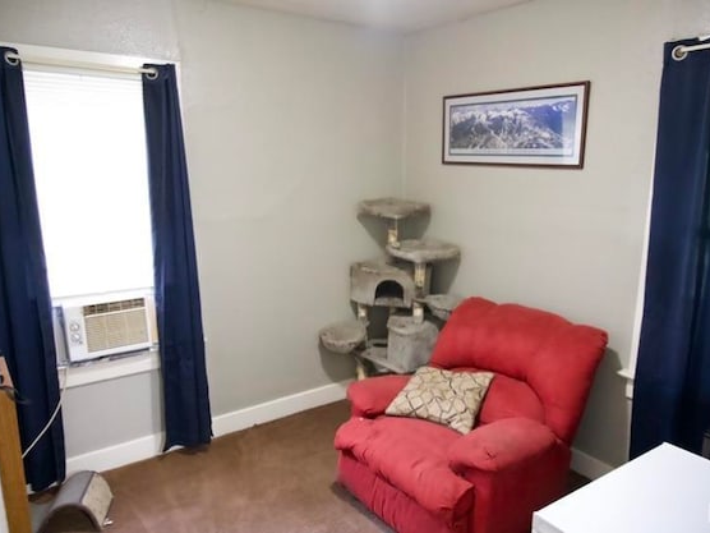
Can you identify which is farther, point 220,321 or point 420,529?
point 220,321

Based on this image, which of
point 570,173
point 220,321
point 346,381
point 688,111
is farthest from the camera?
point 346,381

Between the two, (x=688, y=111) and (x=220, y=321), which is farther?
(x=220, y=321)

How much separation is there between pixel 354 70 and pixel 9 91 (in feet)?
6.11

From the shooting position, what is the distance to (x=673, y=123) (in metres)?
2.06

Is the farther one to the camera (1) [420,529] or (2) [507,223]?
(2) [507,223]

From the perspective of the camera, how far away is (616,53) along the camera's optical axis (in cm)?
235

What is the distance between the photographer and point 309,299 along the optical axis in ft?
11.2

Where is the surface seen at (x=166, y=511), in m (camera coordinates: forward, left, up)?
(2.51, 0.88, -1.15)

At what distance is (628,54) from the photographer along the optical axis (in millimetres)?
2299

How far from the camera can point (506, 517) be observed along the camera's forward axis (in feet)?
6.73

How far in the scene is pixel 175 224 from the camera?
274 cm

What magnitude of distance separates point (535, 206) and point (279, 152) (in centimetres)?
150

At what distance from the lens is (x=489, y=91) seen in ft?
9.74

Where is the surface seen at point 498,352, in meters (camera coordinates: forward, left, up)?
(2.58, -0.71, -0.42)

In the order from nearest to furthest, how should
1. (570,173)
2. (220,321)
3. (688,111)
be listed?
(688,111)
(570,173)
(220,321)

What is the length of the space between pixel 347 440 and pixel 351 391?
291 millimetres

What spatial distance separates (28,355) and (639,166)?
2908mm

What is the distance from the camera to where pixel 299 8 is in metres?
2.92

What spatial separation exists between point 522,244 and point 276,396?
1.80 m

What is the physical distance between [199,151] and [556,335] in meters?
2.06

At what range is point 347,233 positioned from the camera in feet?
11.5

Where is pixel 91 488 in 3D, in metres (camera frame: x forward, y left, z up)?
(2.47, 1.21, -1.02)
